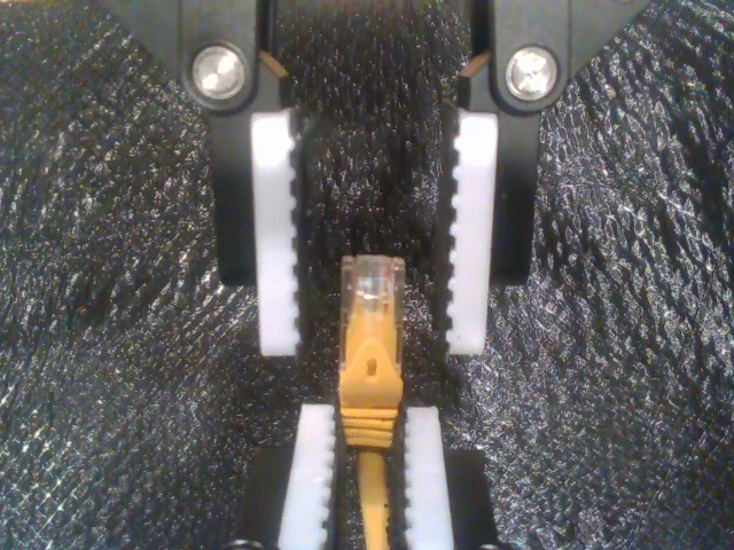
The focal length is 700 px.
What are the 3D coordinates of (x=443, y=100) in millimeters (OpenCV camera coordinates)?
(38, -96, 391)

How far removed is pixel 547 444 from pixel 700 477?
0.080m

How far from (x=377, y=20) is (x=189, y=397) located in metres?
0.234

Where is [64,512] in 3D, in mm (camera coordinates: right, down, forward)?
(-160, 124, 362)

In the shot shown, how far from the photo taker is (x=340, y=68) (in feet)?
1.296

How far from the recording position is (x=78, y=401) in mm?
371

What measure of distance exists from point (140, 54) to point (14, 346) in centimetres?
17.4

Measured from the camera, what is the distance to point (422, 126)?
0.389 m

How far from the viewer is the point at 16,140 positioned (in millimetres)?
388

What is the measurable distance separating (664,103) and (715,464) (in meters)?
0.196

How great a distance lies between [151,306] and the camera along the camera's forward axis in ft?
1.238

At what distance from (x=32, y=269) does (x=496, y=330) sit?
0.829 feet

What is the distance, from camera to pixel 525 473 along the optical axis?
0.367 m

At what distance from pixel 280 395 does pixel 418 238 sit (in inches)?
4.43

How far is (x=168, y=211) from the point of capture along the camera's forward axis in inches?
15.10

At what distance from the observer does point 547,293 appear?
0.380 m

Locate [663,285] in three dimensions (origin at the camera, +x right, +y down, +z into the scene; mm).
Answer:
(156, 7, 380)

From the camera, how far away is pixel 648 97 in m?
0.390
